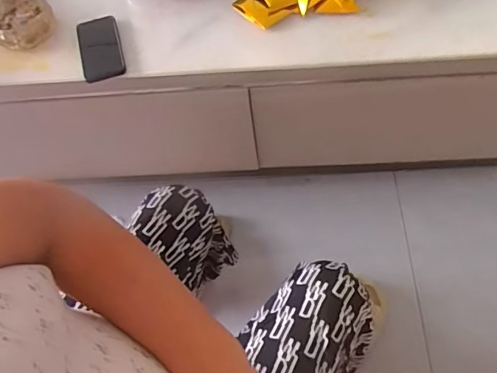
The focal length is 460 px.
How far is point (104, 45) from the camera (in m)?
0.863
